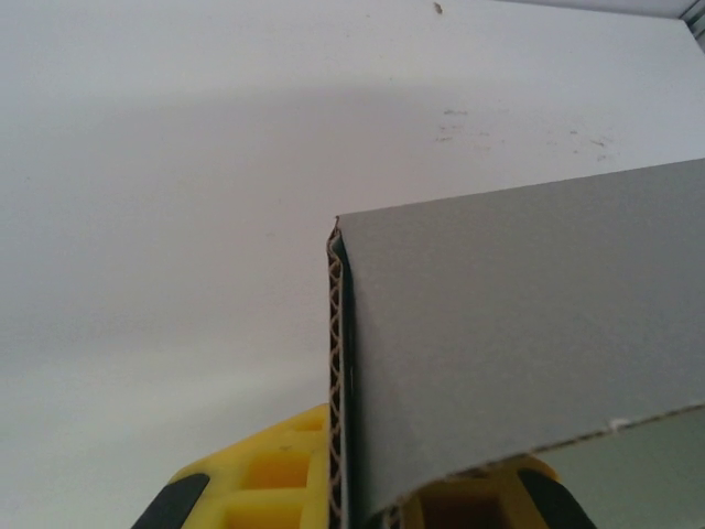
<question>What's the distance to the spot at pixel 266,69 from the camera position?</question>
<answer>0.313 metres</answer>
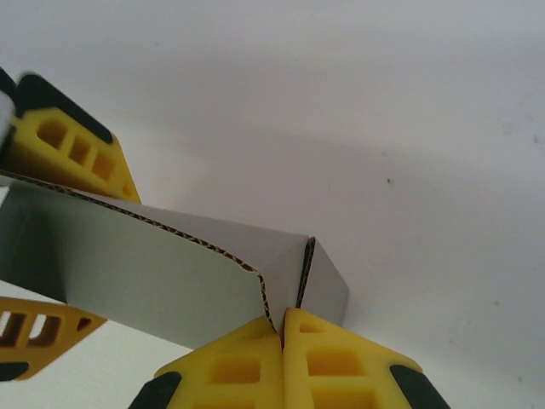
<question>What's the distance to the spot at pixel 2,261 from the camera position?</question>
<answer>0.124 metres</answer>
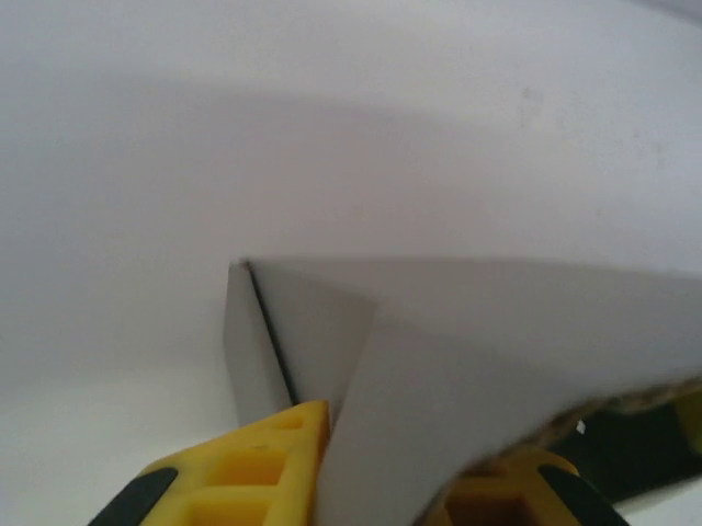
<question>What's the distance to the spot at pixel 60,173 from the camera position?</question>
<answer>0.167 metres</answer>
